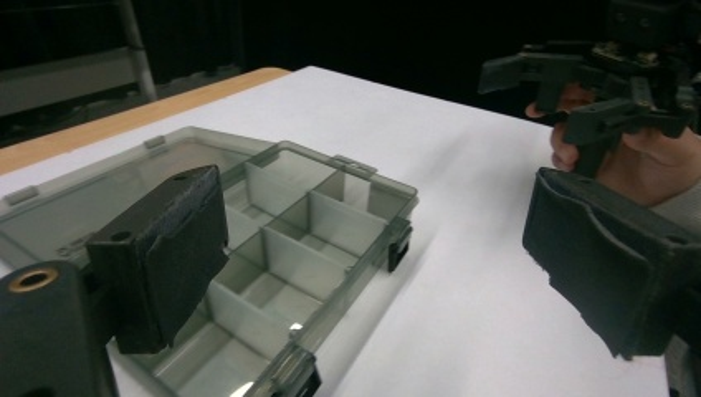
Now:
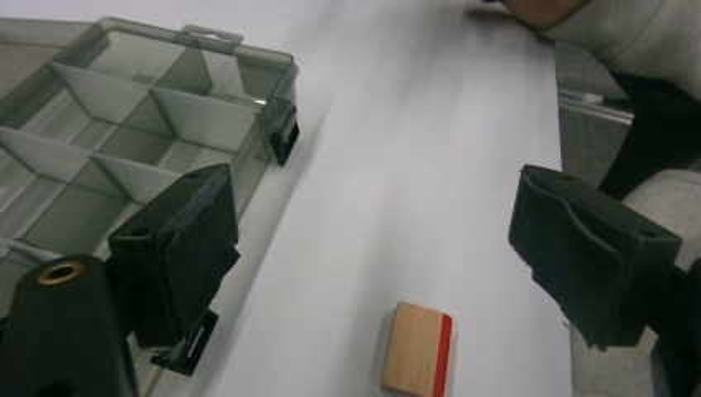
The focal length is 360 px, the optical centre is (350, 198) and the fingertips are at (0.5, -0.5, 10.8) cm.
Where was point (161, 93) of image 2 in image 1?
[314, 196]
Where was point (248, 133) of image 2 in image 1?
[376, 239]
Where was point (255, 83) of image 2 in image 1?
[379, 205]
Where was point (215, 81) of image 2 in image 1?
[346, 198]
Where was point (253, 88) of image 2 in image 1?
[376, 208]
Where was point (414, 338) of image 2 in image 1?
out of view
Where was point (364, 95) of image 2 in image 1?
[465, 232]
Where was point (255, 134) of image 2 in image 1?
[380, 241]
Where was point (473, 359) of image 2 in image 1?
out of view
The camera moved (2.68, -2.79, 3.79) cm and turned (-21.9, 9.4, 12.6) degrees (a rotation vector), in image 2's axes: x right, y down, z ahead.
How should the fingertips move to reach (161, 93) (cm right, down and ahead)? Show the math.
In image 1: (314, 196)
Lens distortion: small
With the camera's turn undone = (314, 196) rotated by (21.9, -9.4, -12.6) degrees = (232, 66)
Parallax in x = 232 - 161 = 71 px
Pixels from centre = 232 - 350 = -118 px
Depth = (focal length * move right - pixels from centre * move ahead) / parallax = (360 * 2.68 - (-118) * 3.79) / 71 = (964.8 - (-447.22)) / 71 = 1412.02 / 71 = 19.9 cm
Right of the camera ≈ -10.6 cm
Down from the camera ≈ -5.9 cm
From the fingertips = (right, down, depth) - fingertips = (-10.6, -5.9, 19.9) - (0.5, -0.5, 10.8) = (-11.1, -5.4, 9.1) cm
If I closed now, would that point be between the fingertips? no
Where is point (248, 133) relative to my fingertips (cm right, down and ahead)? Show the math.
In image 1: (376, 239)
Lens distortion: small
With the camera's turn undone = (376, 239) rotated by (21.9, -9.4, -12.6) degrees = (309, 99)
Parallax in x = 309 - 248 = 61 px
Pixels from centre = 309 - 350 = -41 px
Depth = (focal length * move right - pixels from centre * move ahead) / parallax = (360 * 2.68 - (-41) * 3.79) / 61 = (964.8 - (-155.39)) / 61 = 1120.19 / 61 = 18.4 cm
Right of the camera = (x - centre x) * depth / focal length = (248 - 350) * 18.4 / 360 = -5.2 cm
Down from the camera = (y - centre y) * depth / focal length = (133 - 198) * 18.4 / 360 = -3.3 cm
From the fingertips = (right, down, depth) - fingertips = (-5.2, -3.3, 18.4) - (0.5, -0.5, 10.8) = (-5.7, -2.8, 7.6) cm
If I closed now, would that point be between the fingertips? no
